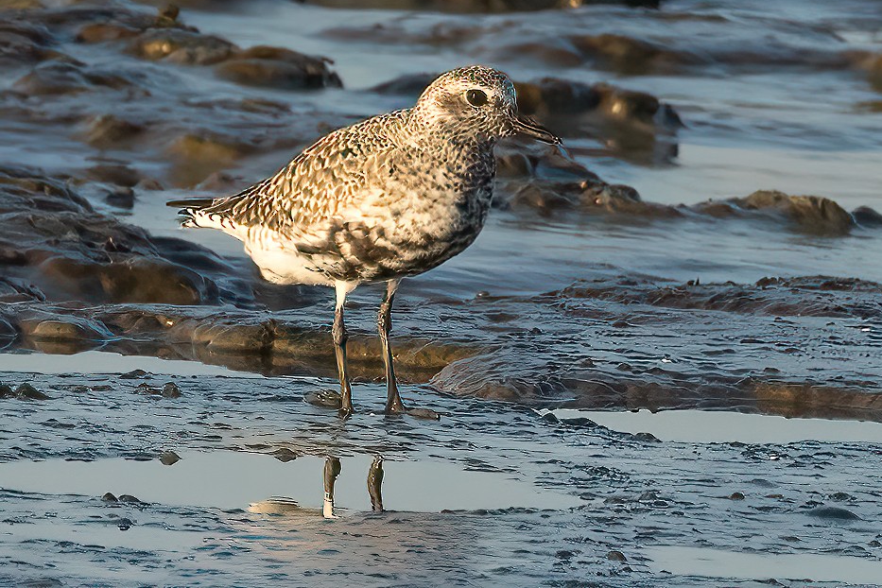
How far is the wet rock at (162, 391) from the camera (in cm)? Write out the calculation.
Edges: (135, 390), (180, 390)
True span ≈ 18.2 cm
Span in the image = 180 - 135 = 45 px
Focal length ≈ 1690 px
Distance from the camera = focal length * true span / span in the image = 1690 * 18.2 / 45 = 683.5 cm
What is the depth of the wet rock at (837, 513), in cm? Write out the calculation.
Edges: (808, 512), (861, 519)
True span ≈ 17.9 cm
Span in the image = sqrt((861 - 808)^2 + (519 - 512)^2) = 53 px
Distance from the camera = focal length * true span / span in the image = 1690 * 17.9 / 53 = 570.8 cm
